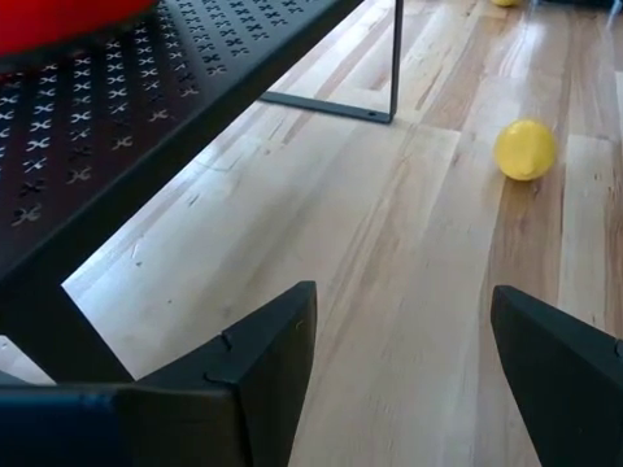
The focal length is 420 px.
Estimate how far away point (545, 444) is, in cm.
8.2
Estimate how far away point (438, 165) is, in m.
0.33
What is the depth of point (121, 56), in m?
0.16
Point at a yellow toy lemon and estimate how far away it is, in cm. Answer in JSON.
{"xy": [525, 147], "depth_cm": 29.9}
